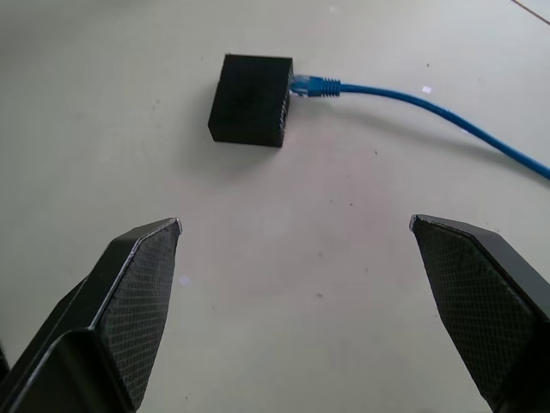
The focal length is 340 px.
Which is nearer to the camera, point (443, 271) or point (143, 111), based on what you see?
point (443, 271)

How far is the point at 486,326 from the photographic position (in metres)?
0.068

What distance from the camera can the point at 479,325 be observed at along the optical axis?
0.070 metres

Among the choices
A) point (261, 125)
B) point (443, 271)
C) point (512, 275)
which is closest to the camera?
point (512, 275)

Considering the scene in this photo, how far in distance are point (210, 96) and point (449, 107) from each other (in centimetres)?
15.5

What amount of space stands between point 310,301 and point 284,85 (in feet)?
0.413

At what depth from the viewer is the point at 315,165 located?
0.207m

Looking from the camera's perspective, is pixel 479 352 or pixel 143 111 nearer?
pixel 479 352

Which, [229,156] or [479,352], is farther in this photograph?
[229,156]

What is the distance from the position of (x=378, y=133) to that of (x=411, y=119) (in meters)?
0.023

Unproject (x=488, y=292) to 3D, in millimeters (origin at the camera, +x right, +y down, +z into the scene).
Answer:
(44, 17, 67)

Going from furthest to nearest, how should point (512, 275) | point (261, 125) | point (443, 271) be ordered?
point (261, 125), point (443, 271), point (512, 275)

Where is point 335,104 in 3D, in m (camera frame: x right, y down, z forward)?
(0.042, -0.066, 0.220)

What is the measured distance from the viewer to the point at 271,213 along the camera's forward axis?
0.648 ft

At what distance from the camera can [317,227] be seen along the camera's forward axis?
0.191m

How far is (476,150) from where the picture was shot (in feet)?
0.662

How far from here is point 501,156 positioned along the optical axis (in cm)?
20.0

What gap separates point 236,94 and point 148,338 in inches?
6.42

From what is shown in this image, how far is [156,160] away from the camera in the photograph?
21.4cm

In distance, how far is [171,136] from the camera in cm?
21.9

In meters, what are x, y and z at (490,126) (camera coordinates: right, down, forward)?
(0.136, -0.049, 0.207)

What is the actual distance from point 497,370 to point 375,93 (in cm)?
18.0

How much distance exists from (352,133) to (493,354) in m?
0.164
